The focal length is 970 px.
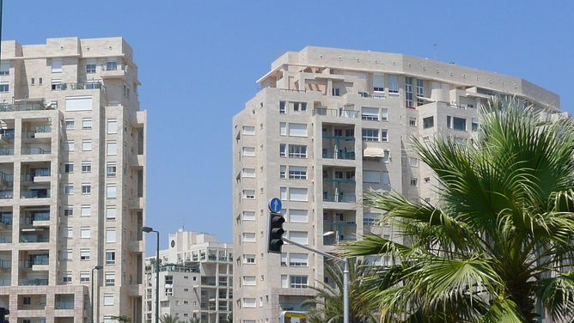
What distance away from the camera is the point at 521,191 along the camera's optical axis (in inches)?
580

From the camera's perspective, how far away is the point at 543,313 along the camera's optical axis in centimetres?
1504

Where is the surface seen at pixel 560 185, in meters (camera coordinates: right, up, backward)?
(4.04, -0.36, -14.84)

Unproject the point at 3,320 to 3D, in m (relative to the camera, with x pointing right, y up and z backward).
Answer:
(-7.01, -3.94, -23.40)

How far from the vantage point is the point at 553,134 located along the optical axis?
15.0 metres

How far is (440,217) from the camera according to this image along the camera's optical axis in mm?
15110

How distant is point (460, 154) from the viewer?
15189 millimetres

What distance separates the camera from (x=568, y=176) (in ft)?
49.2

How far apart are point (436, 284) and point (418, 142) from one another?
280cm

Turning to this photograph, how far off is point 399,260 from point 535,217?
2.47 metres

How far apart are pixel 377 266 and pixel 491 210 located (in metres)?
2.00

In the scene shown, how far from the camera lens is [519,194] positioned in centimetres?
1474

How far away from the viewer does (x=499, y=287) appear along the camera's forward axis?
1436cm

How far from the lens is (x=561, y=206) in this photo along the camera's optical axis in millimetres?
14756

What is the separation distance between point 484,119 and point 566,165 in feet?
4.68

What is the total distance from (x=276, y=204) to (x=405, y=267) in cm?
695

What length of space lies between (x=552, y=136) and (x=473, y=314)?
9.66 feet

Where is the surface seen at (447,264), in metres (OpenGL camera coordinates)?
(2.31, -1.49, -14.26)
